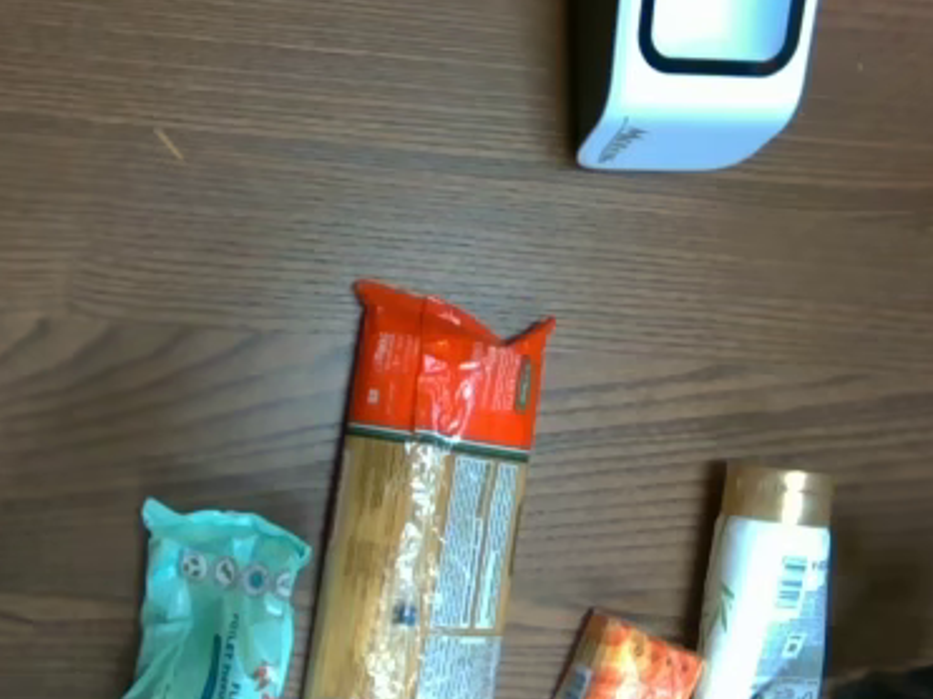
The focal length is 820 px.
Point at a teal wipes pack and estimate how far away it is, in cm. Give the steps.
Location: (225, 559)
Endpoints: (142, 647), (284, 669)
Apparent span = √((284 - 142)² + (669 - 647)²) = 144 px
Real span ≈ 6.1 cm
Distance from the camera = focal length · real span / apparent span = 820 · 6.1 / 144 = 34.7 cm
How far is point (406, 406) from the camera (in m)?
0.353
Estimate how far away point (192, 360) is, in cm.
37.2
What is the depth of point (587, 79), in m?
0.374
